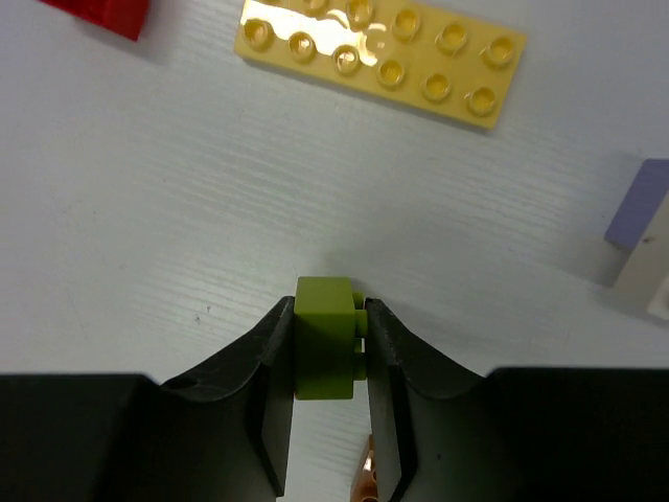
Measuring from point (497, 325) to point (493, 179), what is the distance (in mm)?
59

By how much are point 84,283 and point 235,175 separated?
0.09m

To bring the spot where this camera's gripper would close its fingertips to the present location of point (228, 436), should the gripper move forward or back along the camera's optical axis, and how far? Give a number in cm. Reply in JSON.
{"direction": "back", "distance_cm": 9.4}

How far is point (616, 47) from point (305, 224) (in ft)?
0.41

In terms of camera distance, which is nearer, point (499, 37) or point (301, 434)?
point (499, 37)

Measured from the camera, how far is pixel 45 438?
31 millimetres

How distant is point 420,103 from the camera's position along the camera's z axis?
0.463 feet

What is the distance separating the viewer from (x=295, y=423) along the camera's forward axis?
0.608ft

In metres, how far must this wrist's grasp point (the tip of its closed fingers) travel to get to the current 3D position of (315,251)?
0.03

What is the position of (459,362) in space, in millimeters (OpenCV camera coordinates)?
(53, 47, 170)

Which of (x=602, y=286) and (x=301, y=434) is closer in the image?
(x=602, y=286)

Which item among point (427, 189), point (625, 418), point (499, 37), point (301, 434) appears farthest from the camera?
point (301, 434)

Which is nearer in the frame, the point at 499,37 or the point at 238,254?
the point at 499,37

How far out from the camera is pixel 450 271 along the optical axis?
162mm

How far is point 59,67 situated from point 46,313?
0.348 feet

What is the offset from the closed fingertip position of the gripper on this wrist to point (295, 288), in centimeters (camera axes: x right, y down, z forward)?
(-1.5, -0.5, 2.1)

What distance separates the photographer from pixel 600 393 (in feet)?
0.11

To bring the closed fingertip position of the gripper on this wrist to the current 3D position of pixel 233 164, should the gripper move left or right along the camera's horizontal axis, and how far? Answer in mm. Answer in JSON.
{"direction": "left", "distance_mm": 38}

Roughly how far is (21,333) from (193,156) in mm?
121

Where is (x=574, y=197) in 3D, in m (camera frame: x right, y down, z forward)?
(0.090, -0.019, 0.151)

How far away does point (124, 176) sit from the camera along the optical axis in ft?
0.55

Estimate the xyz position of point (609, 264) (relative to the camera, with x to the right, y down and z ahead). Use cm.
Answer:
(10.6, 0.6, 15.5)

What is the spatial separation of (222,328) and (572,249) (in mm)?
145

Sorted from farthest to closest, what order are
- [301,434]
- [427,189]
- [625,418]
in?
1. [301,434]
2. [427,189]
3. [625,418]

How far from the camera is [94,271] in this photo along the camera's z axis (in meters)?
0.18

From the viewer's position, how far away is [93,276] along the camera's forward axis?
17.8cm

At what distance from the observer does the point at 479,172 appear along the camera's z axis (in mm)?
152
